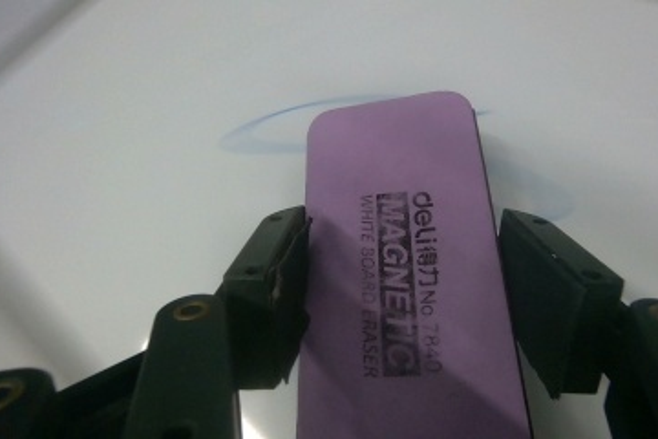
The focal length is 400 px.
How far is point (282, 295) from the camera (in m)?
0.075
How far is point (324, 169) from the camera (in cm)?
9.9
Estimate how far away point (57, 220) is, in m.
0.167
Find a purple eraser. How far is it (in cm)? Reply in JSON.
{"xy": [410, 366], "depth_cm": 7.8}
